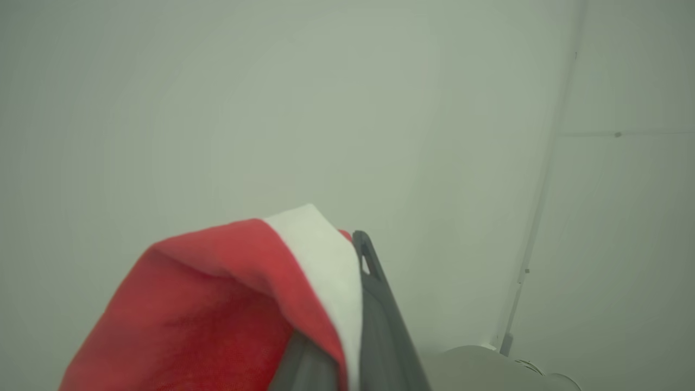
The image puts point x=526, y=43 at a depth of 0.571 meters.
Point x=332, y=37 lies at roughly 0.402 meters from the camera.
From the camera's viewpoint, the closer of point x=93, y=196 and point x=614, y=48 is point x=93, y=196.
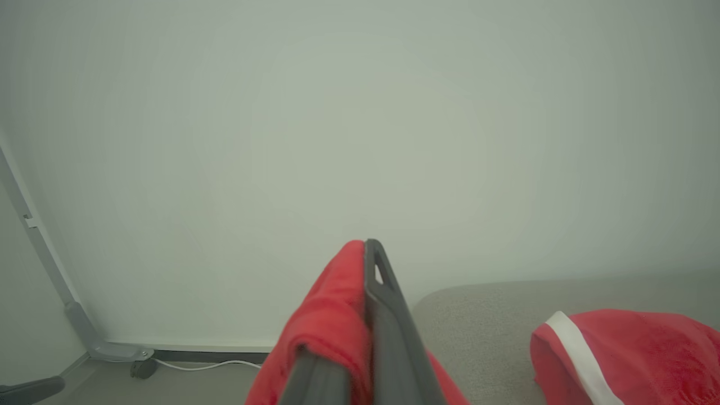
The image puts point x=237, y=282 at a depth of 0.707 meters.
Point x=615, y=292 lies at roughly 0.397 meters from the camera.
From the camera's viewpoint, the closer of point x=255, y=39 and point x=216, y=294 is point x=255, y=39.
